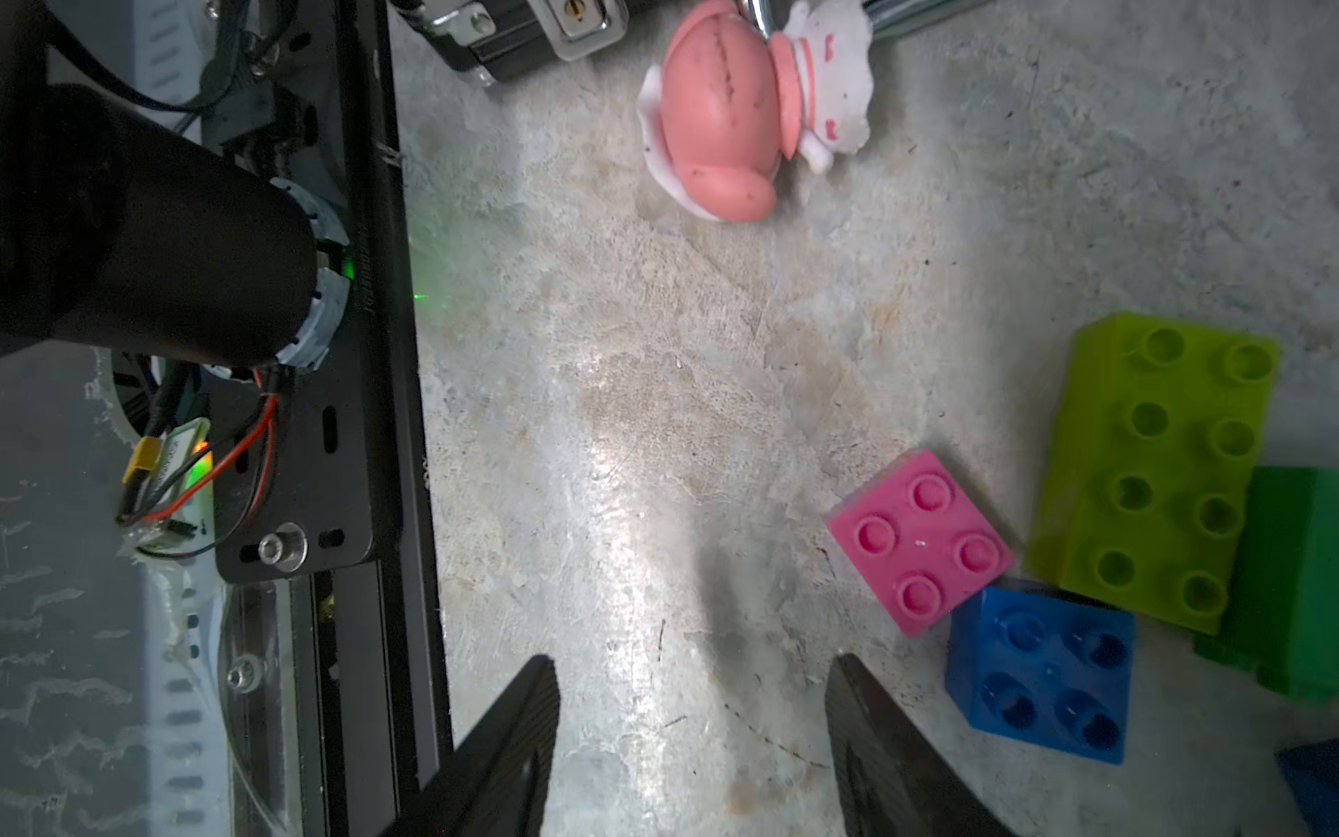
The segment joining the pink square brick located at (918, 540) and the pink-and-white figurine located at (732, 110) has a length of 110 mm.
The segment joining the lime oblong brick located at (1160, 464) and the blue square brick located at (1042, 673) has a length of 52 mm.
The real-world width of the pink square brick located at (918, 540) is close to 31 mm.
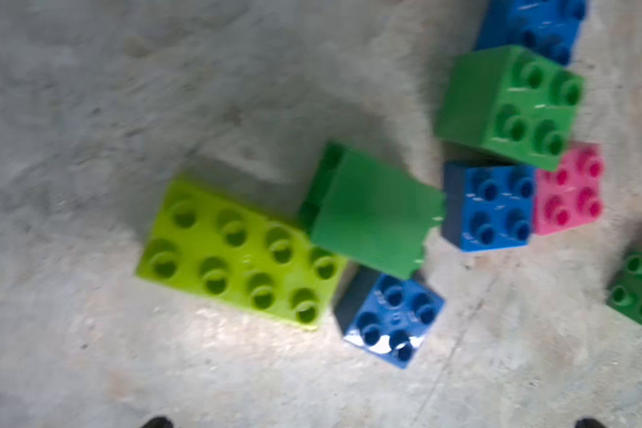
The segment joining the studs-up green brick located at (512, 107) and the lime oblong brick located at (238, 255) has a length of 101 mm.
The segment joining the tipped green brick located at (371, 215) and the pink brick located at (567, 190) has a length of 90 mm.
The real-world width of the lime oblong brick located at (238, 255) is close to 31 mm.
